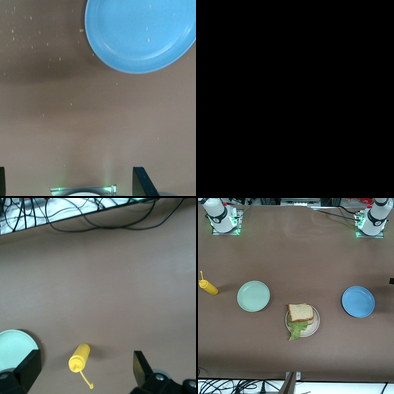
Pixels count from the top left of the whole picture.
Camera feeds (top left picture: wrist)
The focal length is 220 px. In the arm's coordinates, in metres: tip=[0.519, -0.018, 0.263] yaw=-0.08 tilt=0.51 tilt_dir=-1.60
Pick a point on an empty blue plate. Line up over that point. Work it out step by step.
Empty blue plate: at (148, 11)
Where the gripper would land: (72, 38)
Error right in the image ≈ 0.131 m
Error up in the image ≈ 0.046 m
Image right, in the arm's axes = (cos(yaw), sin(yaw)) = (cos(-0.08), sin(-0.08)) = (0.997, -0.080)
Image up, in the arm's axes = (-sin(yaw), cos(yaw)) = (0.080, 0.997)
Move = error right · image right + error up · image up = 0.131 · (0.997, -0.080) + 0.046 · (0.080, 0.997) = (0.134, 0.035) m
New position = tip + move = (0.519, -0.018) + (0.134, 0.035) = (0.653, 0.017) m
Length of the move = √(0.134² + 0.035²) = 0.138 m
Lined up before moving (within 0.02 m)? 0.138 ≥ 0.02, so no
